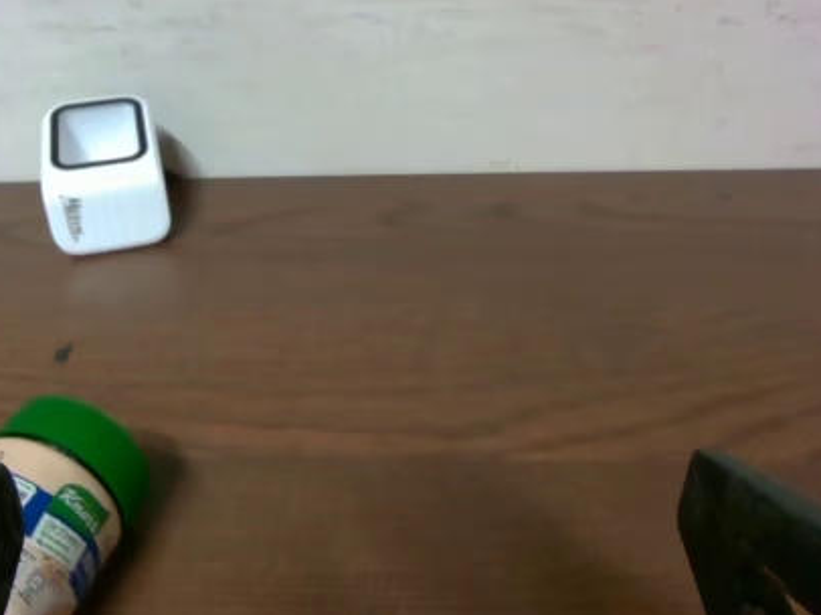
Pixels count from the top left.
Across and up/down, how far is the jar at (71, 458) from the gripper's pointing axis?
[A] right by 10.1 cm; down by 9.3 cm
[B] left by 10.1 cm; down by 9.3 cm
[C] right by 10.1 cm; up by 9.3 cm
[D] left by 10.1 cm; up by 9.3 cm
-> [B]
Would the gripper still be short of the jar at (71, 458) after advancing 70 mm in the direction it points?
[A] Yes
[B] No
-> [A]
